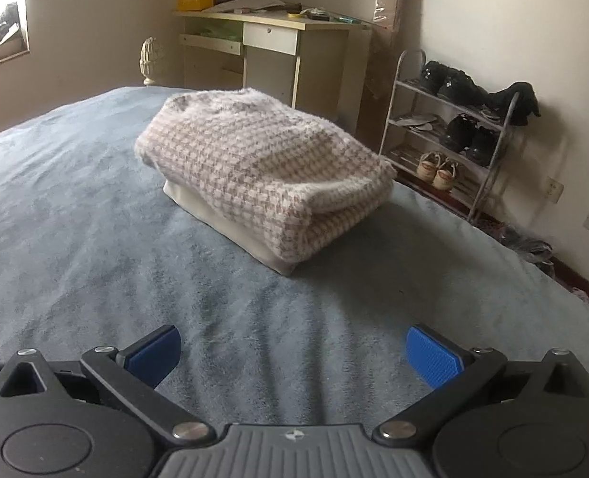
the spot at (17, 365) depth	7.0 centimeters.
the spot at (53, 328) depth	30.6 centimeters.
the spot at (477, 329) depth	35.8 centimeters.
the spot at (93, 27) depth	116.8 centimeters.
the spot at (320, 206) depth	35.2 centimeters.
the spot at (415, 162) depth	132.8 centimeters.
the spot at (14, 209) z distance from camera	43.8 centimeters.
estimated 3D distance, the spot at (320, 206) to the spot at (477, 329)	22.9 centimeters.
